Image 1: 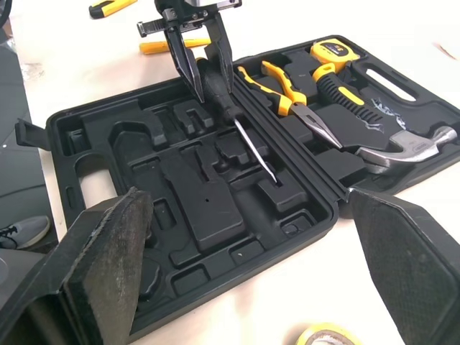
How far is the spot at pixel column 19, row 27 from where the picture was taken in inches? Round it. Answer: About 18 inches
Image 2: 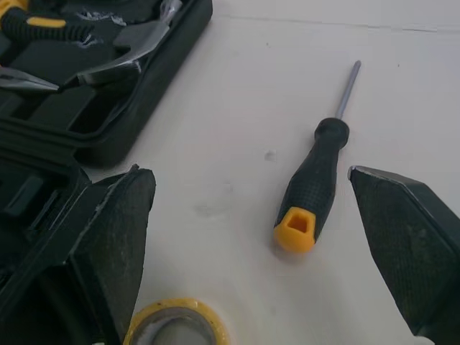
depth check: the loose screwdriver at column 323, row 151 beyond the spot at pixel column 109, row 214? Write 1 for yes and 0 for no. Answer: 1
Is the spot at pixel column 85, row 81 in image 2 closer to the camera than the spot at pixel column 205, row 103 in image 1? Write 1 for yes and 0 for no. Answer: 1
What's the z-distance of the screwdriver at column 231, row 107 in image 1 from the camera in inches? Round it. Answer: About 11 inches
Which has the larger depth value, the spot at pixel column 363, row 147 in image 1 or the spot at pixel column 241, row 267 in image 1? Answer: The spot at pixel column 363, row 147 in image 1
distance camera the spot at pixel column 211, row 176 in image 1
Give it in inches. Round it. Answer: About 10 inches
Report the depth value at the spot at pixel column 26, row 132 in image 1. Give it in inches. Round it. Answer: About 10 inches
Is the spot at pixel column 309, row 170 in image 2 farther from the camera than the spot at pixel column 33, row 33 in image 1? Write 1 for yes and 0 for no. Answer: 0
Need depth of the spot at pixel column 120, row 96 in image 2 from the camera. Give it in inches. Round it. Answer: About 8 inches
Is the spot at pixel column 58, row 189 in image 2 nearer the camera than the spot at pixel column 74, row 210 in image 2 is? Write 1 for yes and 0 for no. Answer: 0
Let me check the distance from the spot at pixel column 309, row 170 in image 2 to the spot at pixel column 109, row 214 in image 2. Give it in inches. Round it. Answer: About 5 inches
